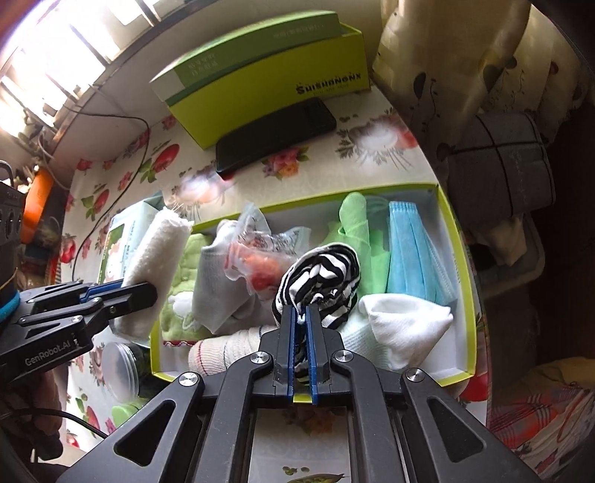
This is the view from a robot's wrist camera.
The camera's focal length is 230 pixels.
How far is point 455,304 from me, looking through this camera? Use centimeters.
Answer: Depth: 14.4 centimeters.
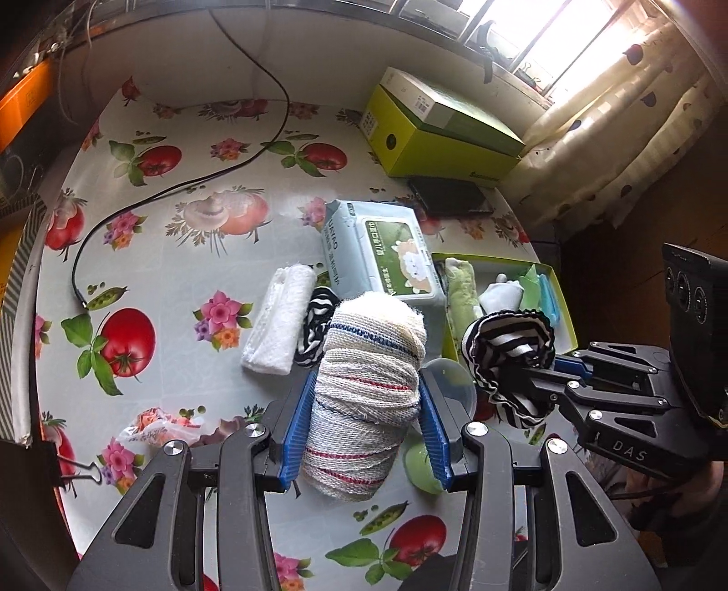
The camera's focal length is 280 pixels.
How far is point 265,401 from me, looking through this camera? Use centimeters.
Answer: Depth: 22.7 centimeters.
